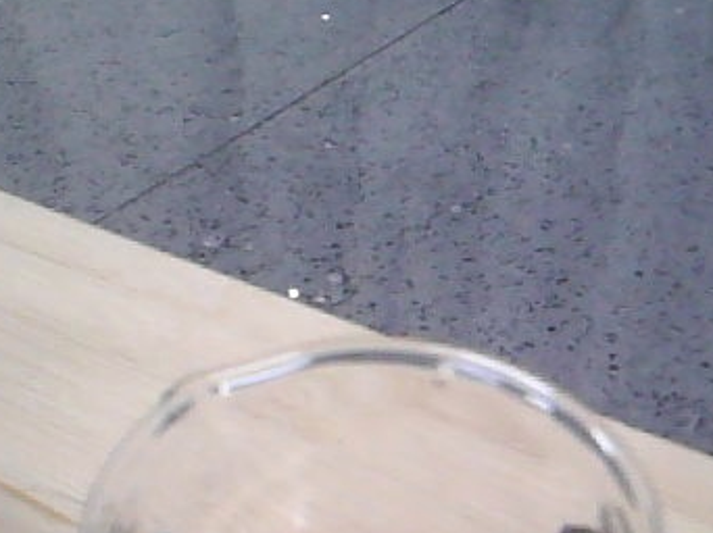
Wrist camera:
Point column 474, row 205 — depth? ~29.0 cm
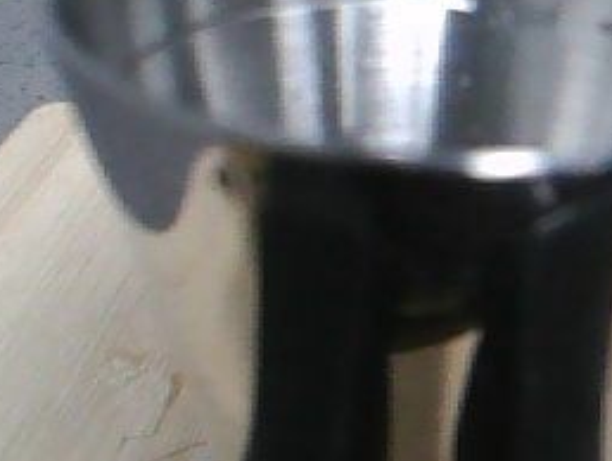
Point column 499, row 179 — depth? ~6.7 cm
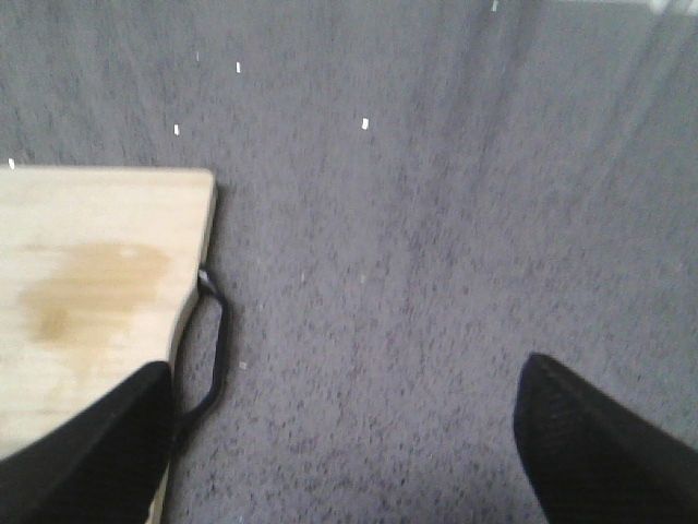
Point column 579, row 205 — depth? ~39.9 cm
